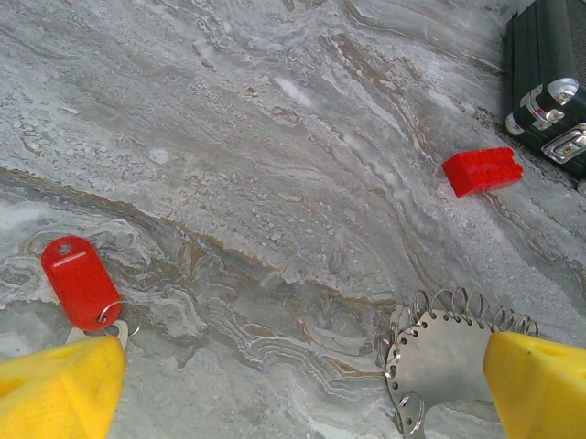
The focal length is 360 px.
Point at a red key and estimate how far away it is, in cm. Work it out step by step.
Location: (80, 281)
Edges: (59, 239), (104, 327)
Span in the image = sqrt((104 - 59)^2 + (327 - 239)^2) = 99 px
Real span: about 4.8 cm
Depth = focal length * real span / span in the image = 360 * 4.8 / 99 = 17.5 cm
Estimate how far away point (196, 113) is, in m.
0.23
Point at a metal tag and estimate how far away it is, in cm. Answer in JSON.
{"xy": [121, 325], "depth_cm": 16.6}
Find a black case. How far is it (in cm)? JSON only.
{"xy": [546, 36], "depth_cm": 34.7}
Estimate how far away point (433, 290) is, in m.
0.24
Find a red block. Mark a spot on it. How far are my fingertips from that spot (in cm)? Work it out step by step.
Where the fingertips would meet: at (302, 355), depth: about 9.3 cm
Red block: at (482, 169), depth: about 28.5 cm
Forward = object depth - fingertip depth = 28.5 - 9.3 = 19.2 cm
Right of the fingertips: about 14.7 cm
Down from the fingertips: about -7.5 cm
Total distance = sqrt(forward^2 + right^2 + down^2) = sqrt(19.2^2 + 14.7^2 + (-7.5)^2) = 25.3 cm
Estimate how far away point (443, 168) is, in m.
0.30
